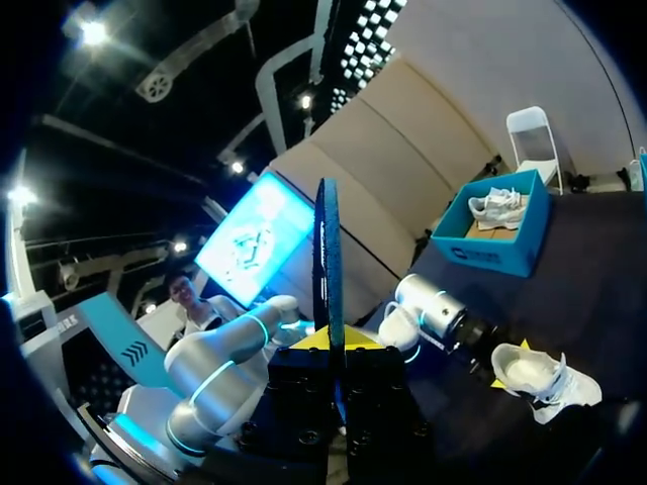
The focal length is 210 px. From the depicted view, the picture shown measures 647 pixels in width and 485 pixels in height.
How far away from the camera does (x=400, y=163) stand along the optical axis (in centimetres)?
227.4

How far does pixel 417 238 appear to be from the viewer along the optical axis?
8.320ft

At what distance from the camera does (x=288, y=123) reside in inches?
184.19

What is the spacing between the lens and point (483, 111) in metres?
1.151

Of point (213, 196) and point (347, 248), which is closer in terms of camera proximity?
point (347, 248)

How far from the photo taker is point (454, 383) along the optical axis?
394 mm

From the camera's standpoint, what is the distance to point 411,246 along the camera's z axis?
2.410 metres

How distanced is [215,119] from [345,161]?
3.143m

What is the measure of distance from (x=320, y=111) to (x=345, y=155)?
133.32 inches

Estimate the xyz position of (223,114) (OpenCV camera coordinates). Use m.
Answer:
(-2.318, -2.719, 3.242)

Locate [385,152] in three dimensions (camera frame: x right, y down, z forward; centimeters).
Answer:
(54.9, -111.0, 223.8)

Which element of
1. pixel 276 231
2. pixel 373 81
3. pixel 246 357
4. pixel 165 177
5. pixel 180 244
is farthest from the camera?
pixel 180 244

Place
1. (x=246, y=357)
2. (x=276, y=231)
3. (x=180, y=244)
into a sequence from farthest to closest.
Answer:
(x=180, y=244) → (x=276, y=231) → (x=246, y=357)

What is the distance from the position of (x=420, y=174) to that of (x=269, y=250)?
6.206 feet

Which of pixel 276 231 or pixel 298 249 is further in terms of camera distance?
pixel 298 249

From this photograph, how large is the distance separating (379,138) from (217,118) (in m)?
3.358

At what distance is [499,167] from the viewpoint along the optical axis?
6.510 feet

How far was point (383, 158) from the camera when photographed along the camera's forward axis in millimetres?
2251

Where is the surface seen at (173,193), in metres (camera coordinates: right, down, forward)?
(-3.642, -1.215, 3.563)

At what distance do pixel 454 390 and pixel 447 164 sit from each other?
2.572m

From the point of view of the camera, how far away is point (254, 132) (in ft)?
14.302

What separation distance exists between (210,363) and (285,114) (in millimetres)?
5577

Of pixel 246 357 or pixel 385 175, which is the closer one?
pixel 246 357
